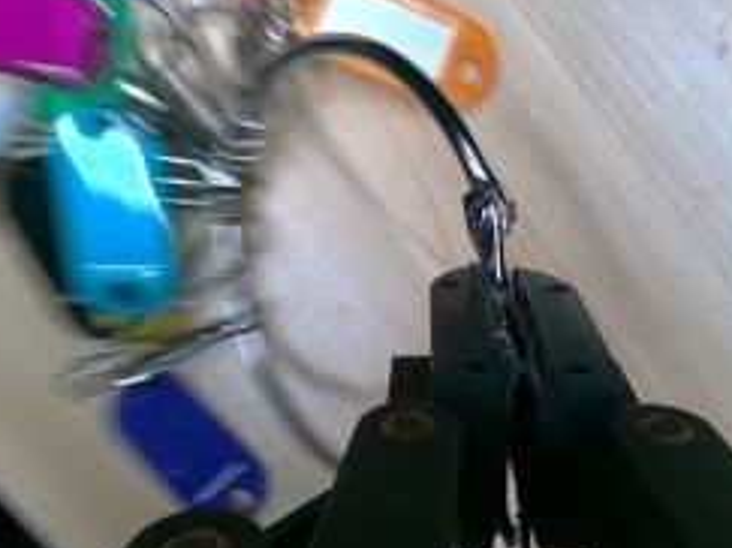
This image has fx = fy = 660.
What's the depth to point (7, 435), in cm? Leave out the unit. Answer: 18.6
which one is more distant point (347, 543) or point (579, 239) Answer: point (579, 239)
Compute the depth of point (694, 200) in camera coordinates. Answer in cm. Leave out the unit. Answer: 15.3
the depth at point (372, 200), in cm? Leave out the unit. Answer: 16.3
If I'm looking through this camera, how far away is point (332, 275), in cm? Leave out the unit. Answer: 16.7
